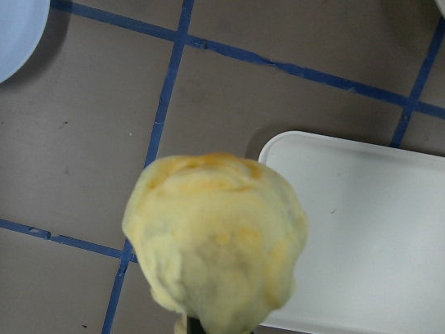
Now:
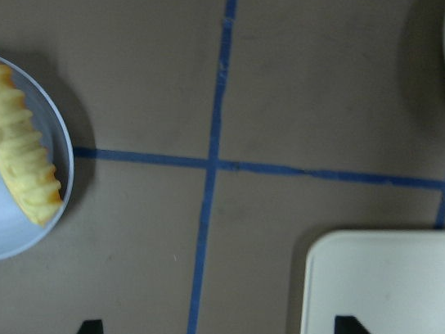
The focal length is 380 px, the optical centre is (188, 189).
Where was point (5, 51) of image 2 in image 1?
out of view
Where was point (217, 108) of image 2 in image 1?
out of view
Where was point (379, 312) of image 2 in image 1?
[322, 222]
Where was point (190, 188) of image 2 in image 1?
[155, 61]
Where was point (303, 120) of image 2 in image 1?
[278, 8]
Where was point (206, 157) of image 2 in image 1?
[175, 29]
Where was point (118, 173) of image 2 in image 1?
[85, 33]
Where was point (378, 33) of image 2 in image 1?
out of view
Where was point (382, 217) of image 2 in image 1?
[340, 124]
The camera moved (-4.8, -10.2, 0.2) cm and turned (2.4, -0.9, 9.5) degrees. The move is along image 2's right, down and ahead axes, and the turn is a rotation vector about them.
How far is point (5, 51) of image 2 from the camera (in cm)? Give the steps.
Same point in image 1: out of view, so can't triangulate
Depth by eye ≈ 35.2 cm
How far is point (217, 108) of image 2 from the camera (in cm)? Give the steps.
Same point in image 1: out of view, so can't triangulate
Depth by eye ≈ 36.0 cm
